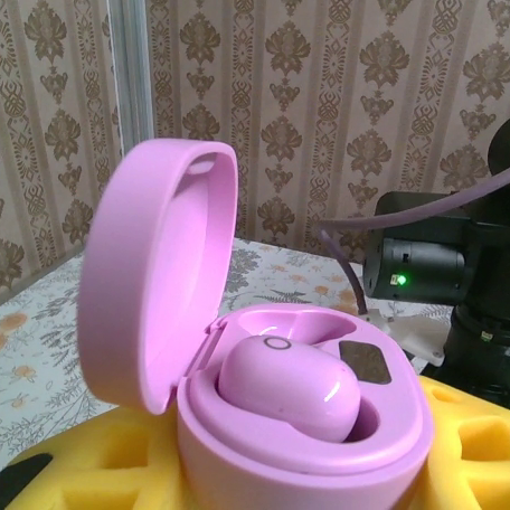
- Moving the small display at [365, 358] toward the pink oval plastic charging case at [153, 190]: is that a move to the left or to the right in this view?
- Left.
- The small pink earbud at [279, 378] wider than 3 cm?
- No.
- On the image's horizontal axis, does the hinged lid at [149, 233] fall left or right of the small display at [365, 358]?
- Left.
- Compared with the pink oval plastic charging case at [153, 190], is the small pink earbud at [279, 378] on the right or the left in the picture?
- Right.
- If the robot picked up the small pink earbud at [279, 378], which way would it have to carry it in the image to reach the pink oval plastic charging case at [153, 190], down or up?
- Up.
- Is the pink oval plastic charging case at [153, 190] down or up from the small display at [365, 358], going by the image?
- Up.
